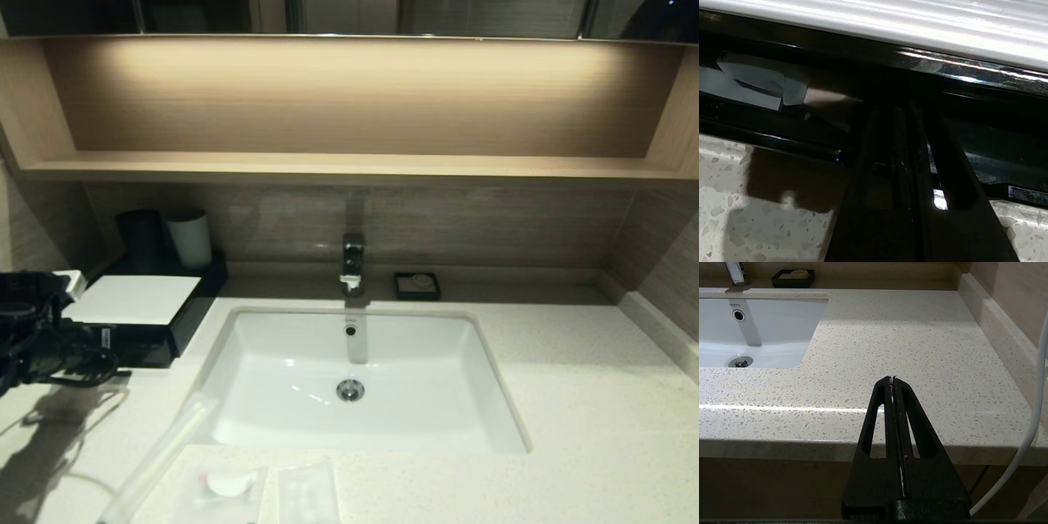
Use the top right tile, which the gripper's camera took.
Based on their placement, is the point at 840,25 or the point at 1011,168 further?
the point at 1011,168

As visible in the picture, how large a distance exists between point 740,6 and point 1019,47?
0.249 ft

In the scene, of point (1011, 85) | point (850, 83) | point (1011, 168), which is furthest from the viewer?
point (1011, 168)

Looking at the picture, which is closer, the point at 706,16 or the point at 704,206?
the point at 706,16

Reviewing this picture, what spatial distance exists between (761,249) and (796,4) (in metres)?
0.099

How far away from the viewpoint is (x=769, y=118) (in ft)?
0.460

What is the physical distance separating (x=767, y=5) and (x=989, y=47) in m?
0.061

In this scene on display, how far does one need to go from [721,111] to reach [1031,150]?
0.390 ft

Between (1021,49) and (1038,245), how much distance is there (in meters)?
0.089

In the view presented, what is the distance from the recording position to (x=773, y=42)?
10.0 centimetres

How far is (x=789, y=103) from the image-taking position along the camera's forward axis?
0.139 meters

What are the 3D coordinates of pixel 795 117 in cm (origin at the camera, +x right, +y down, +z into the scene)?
(-2.9, -0.5, 14.3)

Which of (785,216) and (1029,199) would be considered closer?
(1029,199)

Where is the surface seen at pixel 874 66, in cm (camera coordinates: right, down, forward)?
(0.0, -1.7, 9.9)

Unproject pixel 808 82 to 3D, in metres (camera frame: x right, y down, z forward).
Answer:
(-0.023, -0.018, 0.134)

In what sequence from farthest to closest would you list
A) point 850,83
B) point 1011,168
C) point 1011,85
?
point 1011,168 > point 850,83 > point 1011,85

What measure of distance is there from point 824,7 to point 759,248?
0.101 metres

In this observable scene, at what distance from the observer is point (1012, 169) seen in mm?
146

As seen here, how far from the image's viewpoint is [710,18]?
102 mm

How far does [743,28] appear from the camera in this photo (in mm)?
101

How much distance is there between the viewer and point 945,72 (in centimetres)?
9.7

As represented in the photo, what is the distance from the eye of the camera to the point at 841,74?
11.3 cm

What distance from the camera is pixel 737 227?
0.155 metres
